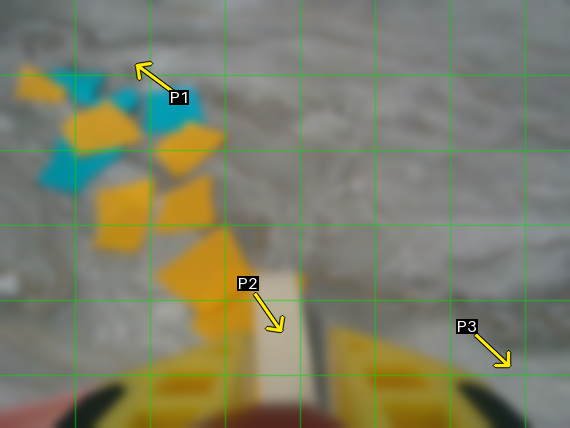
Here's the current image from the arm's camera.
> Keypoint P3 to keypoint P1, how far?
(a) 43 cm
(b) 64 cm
a
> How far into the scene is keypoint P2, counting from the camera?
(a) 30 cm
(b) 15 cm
b
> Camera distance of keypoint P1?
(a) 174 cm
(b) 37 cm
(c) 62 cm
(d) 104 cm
b
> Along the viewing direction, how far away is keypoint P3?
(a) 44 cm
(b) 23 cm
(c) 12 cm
b
